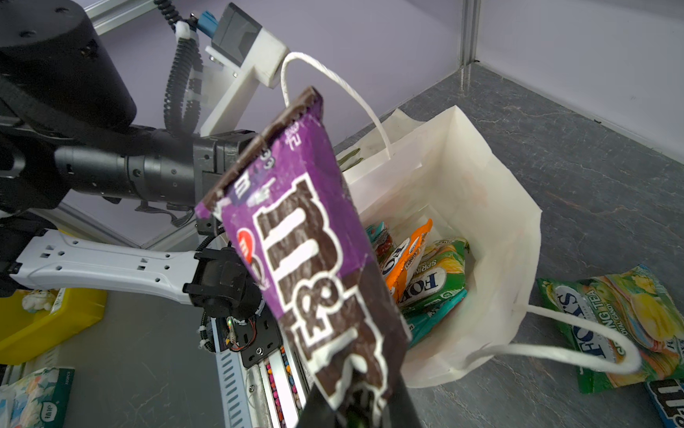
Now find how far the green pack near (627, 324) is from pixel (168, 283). 58.6 cm
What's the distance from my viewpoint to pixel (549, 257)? 40.3 cm
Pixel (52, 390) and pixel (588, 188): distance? 100.9 cm
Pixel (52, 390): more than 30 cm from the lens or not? yes
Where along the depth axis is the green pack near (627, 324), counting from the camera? 29.8 cm
